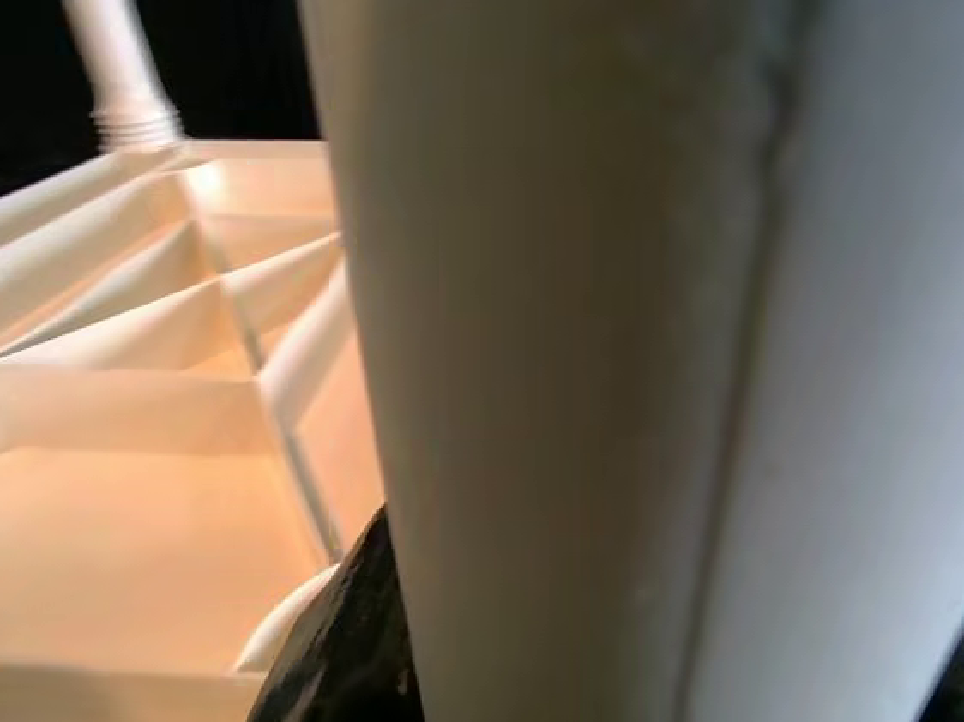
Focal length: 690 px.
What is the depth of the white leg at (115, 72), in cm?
44.6
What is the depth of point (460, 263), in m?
0.05
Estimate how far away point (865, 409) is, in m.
0.05
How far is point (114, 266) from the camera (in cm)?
33.7
